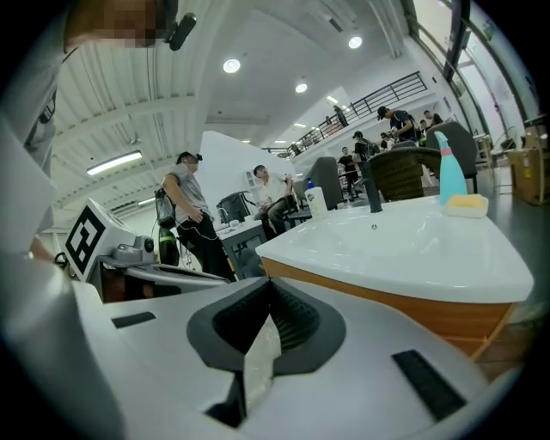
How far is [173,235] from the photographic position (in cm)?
91.3

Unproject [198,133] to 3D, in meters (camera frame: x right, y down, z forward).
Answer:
(-1.466, -1.616, 2.110)

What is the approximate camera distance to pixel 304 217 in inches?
42.45

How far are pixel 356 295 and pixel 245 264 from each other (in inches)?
44.46

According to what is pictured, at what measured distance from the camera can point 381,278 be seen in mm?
141

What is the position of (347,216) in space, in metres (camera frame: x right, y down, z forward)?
(0.289, 0.007, 0.461)

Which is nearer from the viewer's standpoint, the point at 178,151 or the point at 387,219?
the point at 387,219

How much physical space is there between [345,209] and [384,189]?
33.6 centimetres

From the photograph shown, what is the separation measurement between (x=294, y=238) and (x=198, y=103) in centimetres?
228.8

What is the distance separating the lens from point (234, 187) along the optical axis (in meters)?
3.681

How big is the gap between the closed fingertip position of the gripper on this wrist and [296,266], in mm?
215

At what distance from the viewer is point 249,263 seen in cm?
120.1

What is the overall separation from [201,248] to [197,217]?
0.270 meters

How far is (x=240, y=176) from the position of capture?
3.858m

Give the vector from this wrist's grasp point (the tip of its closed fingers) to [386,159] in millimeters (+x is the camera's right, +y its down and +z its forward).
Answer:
(559, -325, 376)

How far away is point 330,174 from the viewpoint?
3.121 ft

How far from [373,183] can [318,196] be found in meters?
0.232

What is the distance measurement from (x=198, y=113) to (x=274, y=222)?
6.916 feet

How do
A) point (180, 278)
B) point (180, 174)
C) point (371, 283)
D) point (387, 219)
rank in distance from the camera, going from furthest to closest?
point (180, 174)
point (387, 219)
point (371, 283)
point (180, 278)

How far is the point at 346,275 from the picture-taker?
18.9 centimetres

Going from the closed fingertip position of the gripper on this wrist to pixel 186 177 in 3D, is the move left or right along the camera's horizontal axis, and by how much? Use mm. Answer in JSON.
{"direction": "left", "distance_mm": 810}

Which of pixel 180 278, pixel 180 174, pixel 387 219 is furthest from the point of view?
pixel 180 174

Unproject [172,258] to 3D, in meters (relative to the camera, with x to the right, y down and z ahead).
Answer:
(-0.784, 0.336, 0.832)

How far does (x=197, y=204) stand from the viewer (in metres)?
1.099

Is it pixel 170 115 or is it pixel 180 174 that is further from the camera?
pixel 170 115

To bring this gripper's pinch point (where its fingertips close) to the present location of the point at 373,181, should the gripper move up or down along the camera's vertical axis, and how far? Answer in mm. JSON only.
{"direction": "up", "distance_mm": 166}

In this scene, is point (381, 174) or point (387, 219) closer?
point (387, 219)
